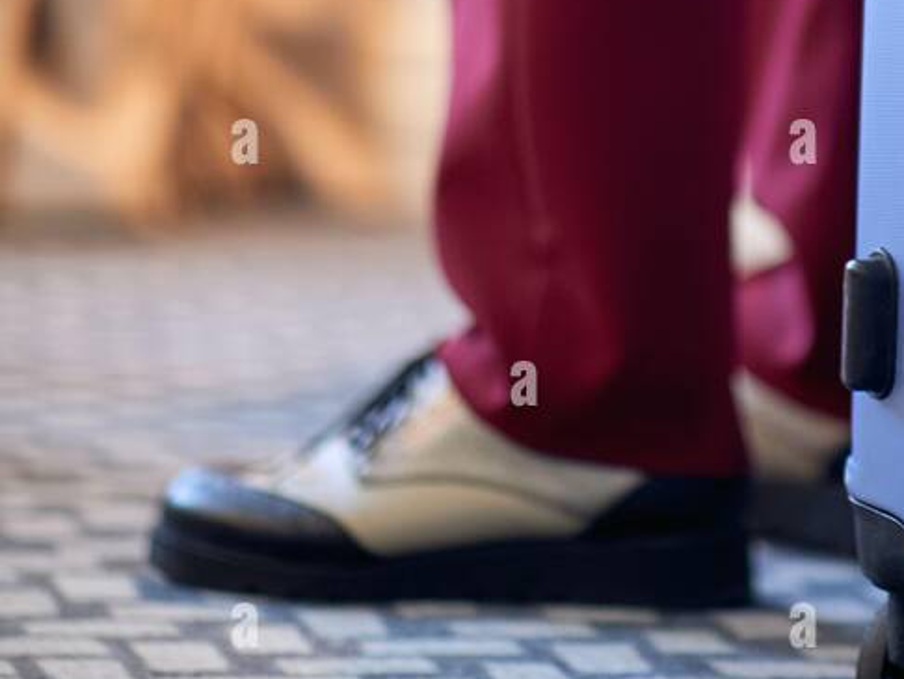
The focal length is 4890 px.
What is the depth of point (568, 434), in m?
2.156
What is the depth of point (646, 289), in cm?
214.6
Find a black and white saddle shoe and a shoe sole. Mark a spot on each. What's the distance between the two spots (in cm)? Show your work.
Black and white saddle shoe: pixel (451, 516), depth ≈ 214.7 cm
Shoe sole: pixel (477, 573), depth ≈ 215.3 cm
Gap across the image ≈ 2.8 cm
Depth gap = 215.3 − 214.7 = 0.6 cm
Total distance = √(gap across the image² + depth gap²) = √(2.8² + 0.6²) = 2.9 cm
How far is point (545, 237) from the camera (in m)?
2.147
